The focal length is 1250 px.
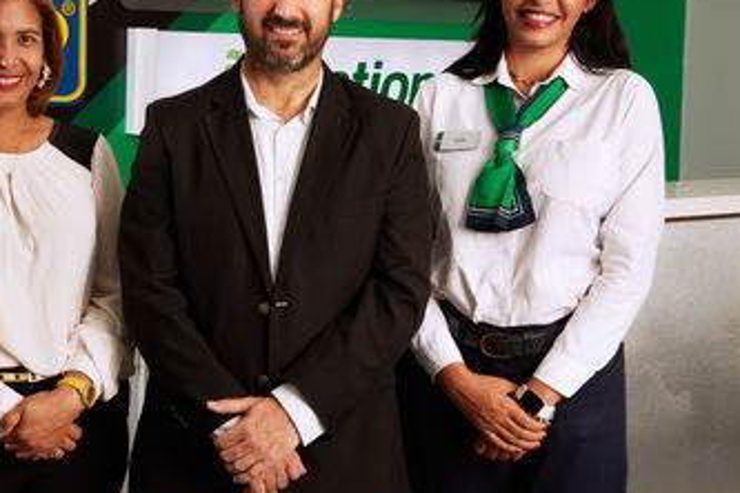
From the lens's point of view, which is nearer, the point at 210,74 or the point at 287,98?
the point at 287,98

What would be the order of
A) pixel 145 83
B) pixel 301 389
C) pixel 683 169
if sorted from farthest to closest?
1. pixel 683 169
2. pixel 145 83
3. pixel 301 389

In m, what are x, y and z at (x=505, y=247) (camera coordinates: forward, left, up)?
(2.22, -0.24, 0.00)

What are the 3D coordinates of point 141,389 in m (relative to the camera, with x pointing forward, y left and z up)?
(4.64, 0.86, -0.54)

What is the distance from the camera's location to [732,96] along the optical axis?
24.4 feet

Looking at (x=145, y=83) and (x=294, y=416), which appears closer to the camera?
(x=294, y=416)

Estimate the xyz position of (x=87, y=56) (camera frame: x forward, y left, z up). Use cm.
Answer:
(514, 118, 80)

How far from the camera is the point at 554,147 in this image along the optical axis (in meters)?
2.22

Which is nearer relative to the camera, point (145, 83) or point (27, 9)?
point (27, 9)

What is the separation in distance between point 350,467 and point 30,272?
2.00 ft

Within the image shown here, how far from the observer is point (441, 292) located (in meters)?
2.26

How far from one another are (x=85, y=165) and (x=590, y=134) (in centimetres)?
89

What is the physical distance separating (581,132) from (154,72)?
334 centimetres

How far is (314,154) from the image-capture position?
2.01m

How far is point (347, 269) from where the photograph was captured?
2014mm

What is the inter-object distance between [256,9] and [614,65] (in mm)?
720

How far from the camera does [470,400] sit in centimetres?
217

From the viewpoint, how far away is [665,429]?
2.96 metres

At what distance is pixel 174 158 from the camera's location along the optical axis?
1992mm

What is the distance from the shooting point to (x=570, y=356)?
2171 mm

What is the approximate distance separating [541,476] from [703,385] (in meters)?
0.93

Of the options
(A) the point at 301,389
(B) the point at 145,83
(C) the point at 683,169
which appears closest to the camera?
(A) the point at 301,389

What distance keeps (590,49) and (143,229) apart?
0.92 meters
